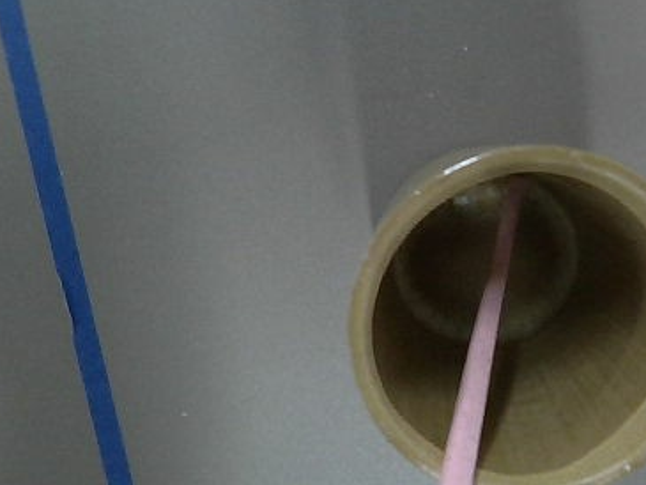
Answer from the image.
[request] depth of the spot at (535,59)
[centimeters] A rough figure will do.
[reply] 30 centimeters
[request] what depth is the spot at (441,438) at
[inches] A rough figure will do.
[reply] 8 inches
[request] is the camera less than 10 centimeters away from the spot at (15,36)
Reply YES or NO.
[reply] NO
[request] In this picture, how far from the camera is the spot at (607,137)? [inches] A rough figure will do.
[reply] 12 inches
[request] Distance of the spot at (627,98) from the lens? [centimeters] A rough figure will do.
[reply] 29 centimeters
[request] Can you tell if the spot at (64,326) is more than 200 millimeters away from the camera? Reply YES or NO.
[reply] YES
